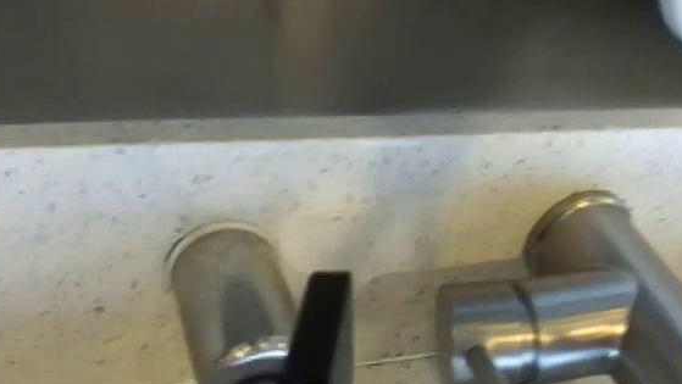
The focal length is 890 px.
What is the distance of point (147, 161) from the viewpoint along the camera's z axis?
335 mm

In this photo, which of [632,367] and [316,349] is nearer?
[316,349]

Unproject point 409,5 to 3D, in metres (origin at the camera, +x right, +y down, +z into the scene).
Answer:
(0.036, -0.096, 0.460)

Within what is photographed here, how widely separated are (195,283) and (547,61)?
0.207 meters

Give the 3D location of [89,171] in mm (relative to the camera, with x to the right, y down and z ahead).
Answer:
(-89, -7, 331)

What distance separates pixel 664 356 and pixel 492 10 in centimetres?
21.4

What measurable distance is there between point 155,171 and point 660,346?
0.675 feet

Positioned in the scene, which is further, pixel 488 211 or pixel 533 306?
pixel 488 211

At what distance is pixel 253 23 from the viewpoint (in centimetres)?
41.9

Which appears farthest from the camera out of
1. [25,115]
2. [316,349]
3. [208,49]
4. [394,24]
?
[394,24]

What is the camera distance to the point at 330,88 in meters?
0.381

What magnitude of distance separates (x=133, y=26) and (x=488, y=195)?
0.172 m

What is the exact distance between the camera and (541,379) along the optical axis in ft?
1.145

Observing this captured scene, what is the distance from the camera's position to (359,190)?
0.370 m

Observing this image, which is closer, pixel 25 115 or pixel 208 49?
pixel 25 115

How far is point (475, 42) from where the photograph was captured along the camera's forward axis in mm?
439

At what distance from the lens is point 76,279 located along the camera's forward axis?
0.357 m

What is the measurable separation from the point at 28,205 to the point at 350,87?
137mm

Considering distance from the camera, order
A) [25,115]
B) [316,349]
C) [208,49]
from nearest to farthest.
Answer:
1. [316,349]
2. [25,115]
3. [208,49]

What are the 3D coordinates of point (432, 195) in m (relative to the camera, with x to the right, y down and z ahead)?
(0.040, 0.002, 0.382)

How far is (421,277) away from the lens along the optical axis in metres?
0.409

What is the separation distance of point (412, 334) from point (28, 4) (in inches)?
8.99

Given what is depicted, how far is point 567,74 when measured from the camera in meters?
0.426
